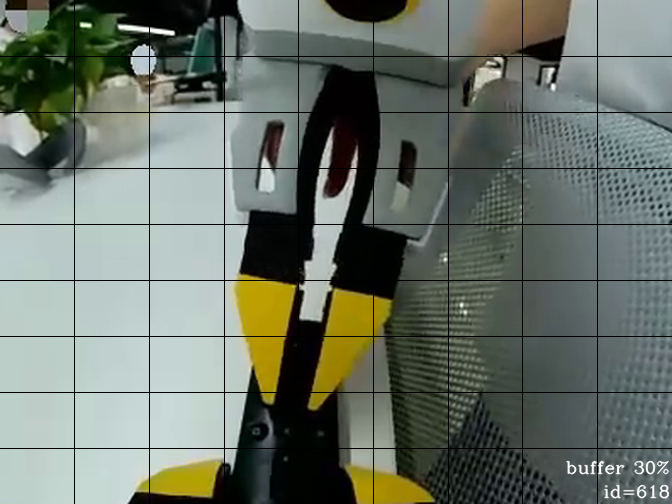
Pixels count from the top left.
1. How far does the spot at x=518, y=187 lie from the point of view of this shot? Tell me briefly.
0.180 meters from the camera.
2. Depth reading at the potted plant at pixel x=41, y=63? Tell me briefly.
Somewhere near 0.358 meters.
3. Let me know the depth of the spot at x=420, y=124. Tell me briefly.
Roughly 0.126 meters.
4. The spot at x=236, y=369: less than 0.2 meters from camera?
yes
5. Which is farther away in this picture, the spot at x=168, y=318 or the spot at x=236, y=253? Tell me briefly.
The spot at x=236, y=253 sits farther back.
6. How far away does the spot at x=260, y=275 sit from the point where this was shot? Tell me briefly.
Roughly 0.125 meters.
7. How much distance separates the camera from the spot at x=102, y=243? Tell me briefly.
Roughly 0.258 meters from the viewpoint.
